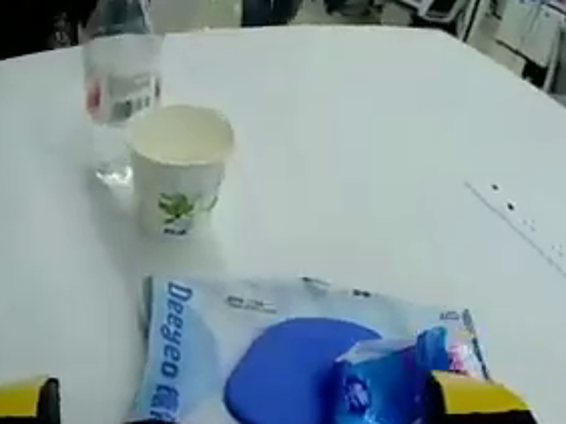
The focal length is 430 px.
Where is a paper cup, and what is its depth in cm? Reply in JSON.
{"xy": [179, 143], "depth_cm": 26.1}
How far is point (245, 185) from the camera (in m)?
0.364
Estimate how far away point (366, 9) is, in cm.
348.3
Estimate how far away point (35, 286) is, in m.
0.254
